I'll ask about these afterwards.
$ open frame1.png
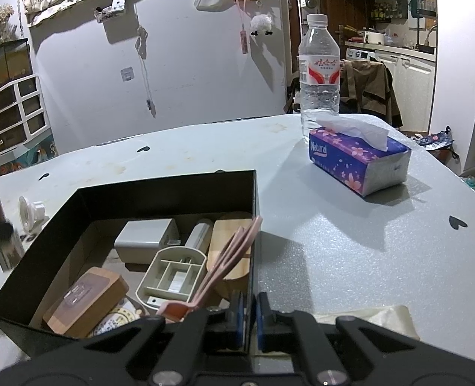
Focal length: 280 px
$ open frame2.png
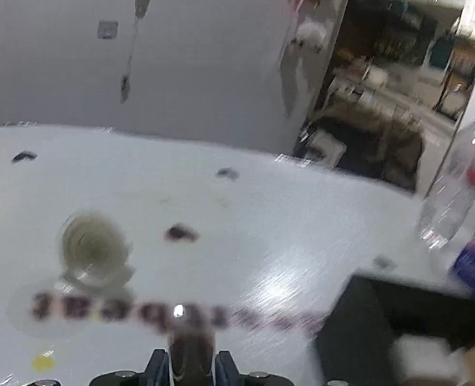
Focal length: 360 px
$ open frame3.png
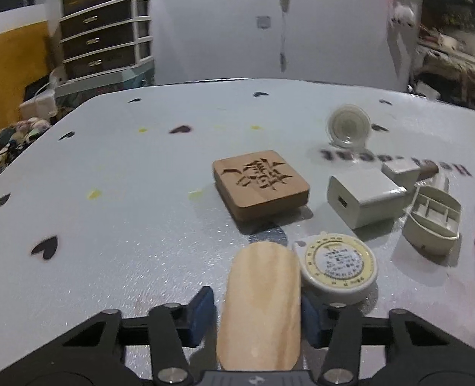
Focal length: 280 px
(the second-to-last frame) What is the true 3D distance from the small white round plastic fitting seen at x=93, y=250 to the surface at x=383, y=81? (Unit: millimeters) Around 2805 millimeters.
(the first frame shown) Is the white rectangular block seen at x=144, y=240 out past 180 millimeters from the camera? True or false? True.
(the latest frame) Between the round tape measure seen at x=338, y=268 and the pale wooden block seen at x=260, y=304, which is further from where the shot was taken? The round tape measure.
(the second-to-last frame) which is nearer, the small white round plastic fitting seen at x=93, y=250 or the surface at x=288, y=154 The small white round plastic fitting seen at x=93, y=250.
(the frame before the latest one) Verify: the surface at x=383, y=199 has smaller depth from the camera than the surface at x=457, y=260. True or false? False.
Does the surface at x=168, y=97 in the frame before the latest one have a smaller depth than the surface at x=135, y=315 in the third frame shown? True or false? False.
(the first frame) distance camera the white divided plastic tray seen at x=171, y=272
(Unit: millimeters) Around 220 millimeters.
